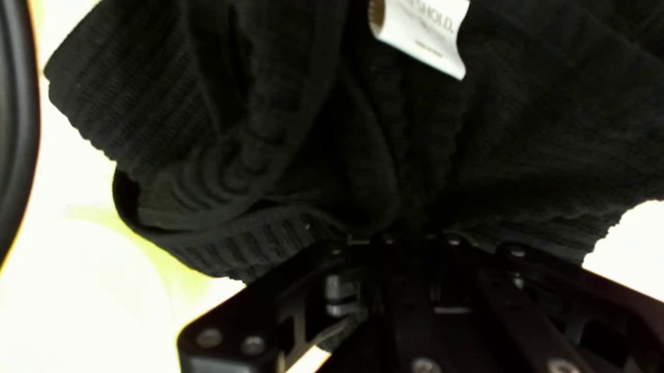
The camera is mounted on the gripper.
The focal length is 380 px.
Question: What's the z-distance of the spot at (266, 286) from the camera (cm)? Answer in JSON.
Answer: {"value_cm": 10.1}

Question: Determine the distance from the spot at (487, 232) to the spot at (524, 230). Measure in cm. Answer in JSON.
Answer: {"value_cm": 1.7}

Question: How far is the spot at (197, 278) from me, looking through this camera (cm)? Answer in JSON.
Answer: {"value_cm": 20.7}

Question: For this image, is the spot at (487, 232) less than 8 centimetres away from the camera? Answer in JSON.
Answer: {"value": false}

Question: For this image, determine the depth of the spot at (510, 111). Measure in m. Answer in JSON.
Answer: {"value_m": 0.159}

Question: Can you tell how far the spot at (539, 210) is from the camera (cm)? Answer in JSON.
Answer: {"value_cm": 15.8}

